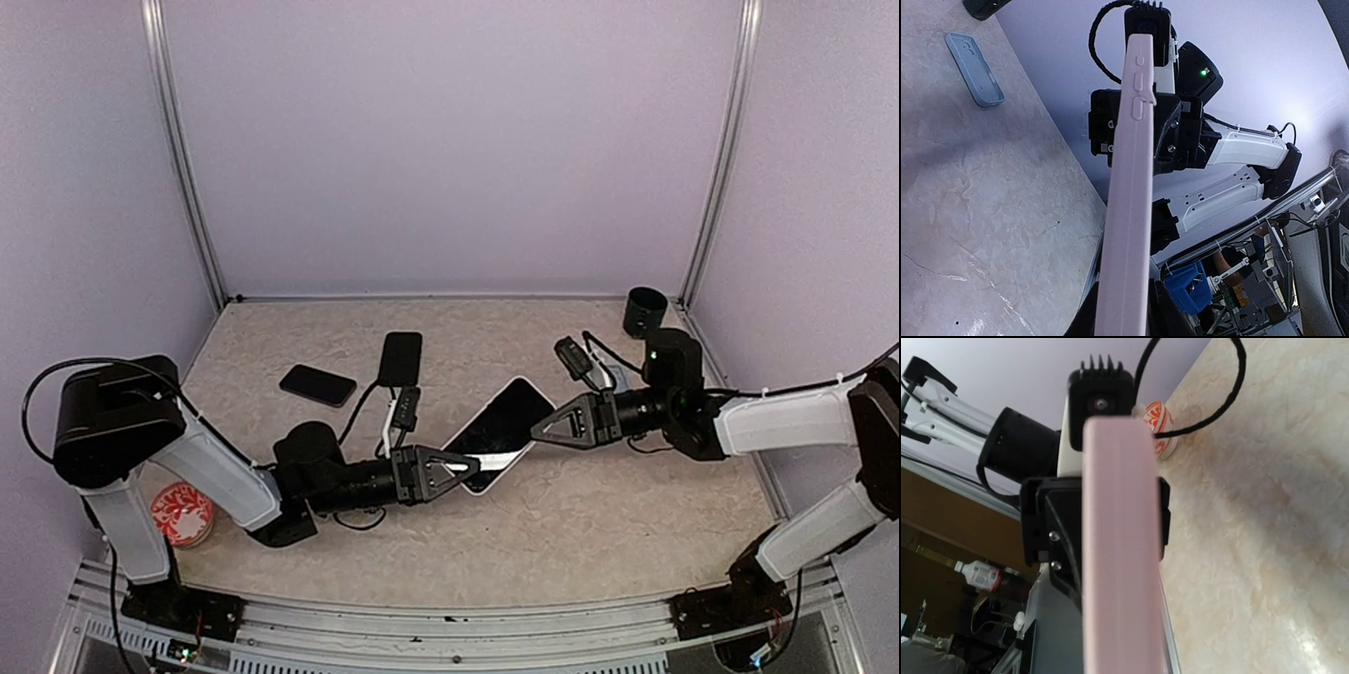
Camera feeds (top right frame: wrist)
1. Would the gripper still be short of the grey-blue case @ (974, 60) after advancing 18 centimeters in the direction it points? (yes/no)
Yes
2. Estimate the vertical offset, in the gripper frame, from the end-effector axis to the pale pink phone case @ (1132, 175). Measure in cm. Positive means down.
-5.2
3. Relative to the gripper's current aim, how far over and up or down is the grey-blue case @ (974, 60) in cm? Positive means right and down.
-25.9, -10.3
